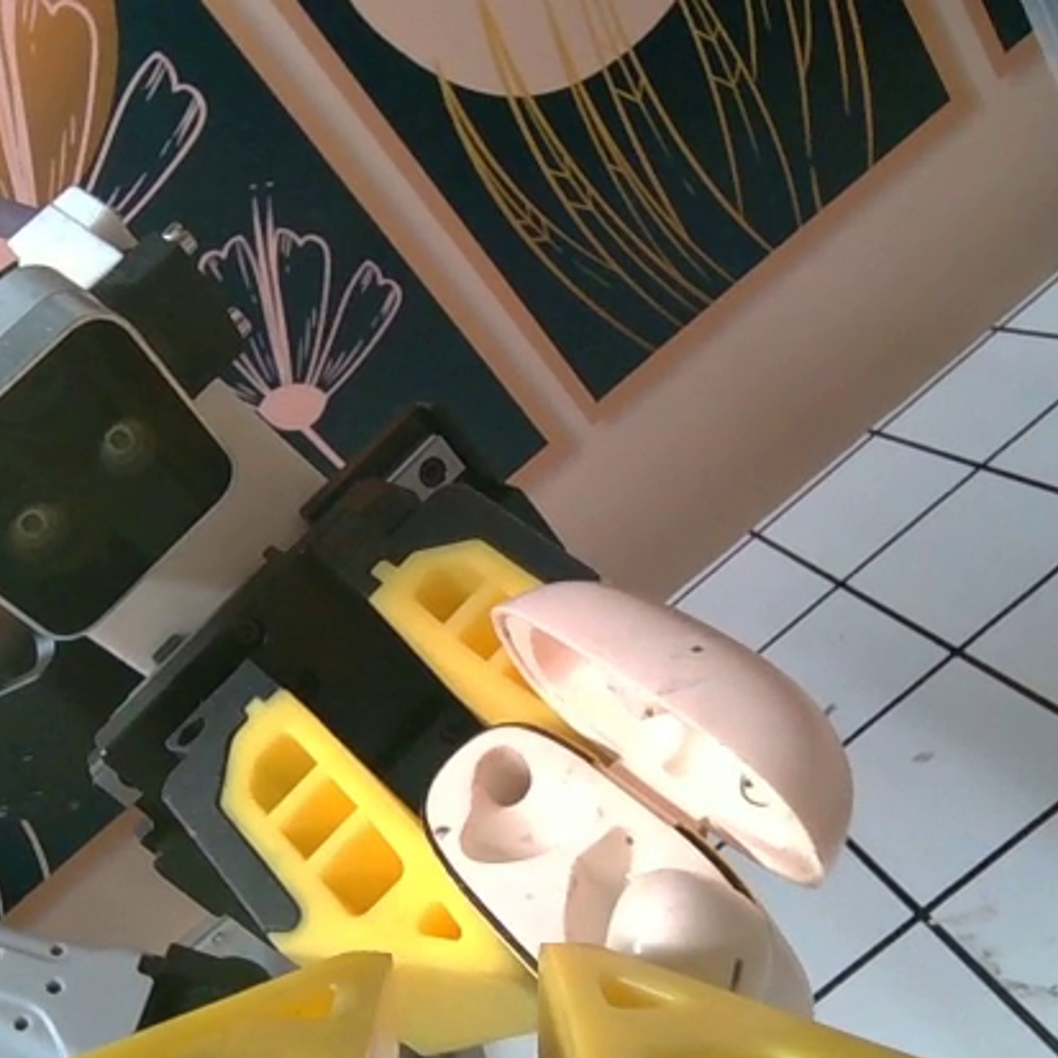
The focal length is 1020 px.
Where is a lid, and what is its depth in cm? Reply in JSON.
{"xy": [695, 716], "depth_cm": 10.8}
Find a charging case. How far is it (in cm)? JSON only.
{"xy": [587, 844], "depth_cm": 12.2}
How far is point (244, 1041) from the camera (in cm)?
7.2
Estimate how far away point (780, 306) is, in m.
0.70
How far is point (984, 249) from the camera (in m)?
0.71
